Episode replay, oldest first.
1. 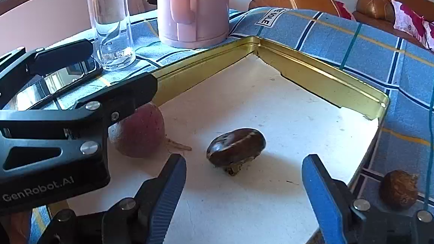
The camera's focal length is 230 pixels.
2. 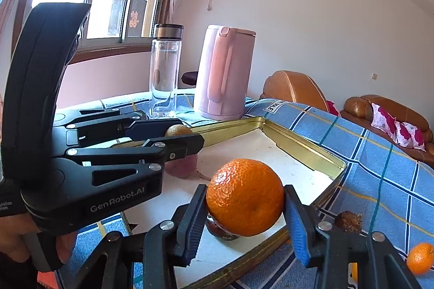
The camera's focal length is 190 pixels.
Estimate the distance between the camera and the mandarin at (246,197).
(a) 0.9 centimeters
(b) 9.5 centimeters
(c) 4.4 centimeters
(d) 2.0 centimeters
(b)
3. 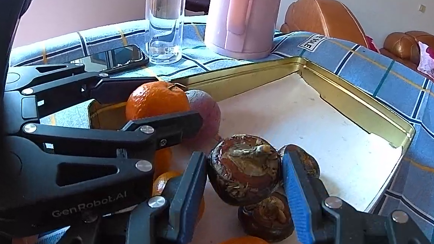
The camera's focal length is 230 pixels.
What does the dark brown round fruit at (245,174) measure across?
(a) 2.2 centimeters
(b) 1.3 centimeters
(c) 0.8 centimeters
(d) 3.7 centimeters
(d)
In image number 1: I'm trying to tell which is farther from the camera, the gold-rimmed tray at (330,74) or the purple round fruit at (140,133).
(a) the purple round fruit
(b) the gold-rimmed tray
(b)
